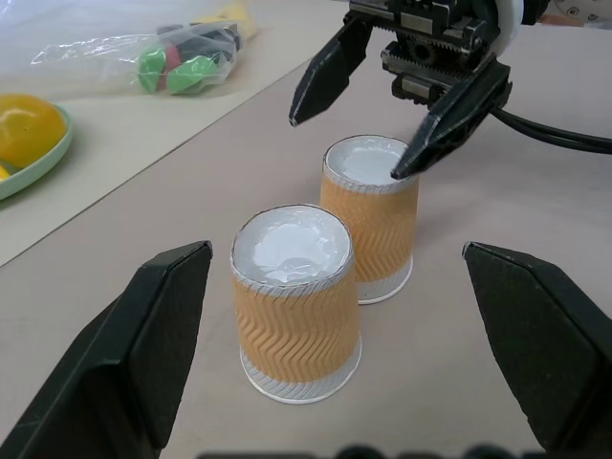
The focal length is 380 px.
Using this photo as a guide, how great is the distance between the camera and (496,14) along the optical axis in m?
0.181

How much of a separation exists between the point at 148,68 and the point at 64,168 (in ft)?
0.543

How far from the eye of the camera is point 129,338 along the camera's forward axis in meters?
0.061

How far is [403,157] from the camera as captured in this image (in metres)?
0.169

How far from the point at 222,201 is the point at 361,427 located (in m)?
0.201

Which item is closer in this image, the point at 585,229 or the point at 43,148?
the point at 585,229

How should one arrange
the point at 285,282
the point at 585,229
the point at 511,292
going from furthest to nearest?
the point at 585,229, the point at 285,282, the point at 511,292

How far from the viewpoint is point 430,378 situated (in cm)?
19.6

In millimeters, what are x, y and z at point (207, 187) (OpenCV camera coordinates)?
(-85, -38, 325)

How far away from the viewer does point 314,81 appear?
202 mm

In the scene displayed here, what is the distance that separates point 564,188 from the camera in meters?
0.305

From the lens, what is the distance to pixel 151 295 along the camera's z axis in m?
0.069

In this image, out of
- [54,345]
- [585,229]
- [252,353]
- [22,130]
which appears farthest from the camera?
[22,130]

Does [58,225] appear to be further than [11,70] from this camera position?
No

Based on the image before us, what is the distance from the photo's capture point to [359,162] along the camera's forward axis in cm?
19.4

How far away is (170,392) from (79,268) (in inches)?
9.24

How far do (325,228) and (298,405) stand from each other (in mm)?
95

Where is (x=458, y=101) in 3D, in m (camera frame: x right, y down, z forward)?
(0.067, -0.058, 0.167)

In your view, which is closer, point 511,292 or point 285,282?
point 511,292

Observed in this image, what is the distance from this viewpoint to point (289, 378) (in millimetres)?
179

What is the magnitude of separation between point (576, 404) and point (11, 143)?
1.375 feet

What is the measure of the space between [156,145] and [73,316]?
0.656 ft

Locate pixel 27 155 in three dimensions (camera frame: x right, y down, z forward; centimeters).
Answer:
(-25.3, -6.9, 33.8)
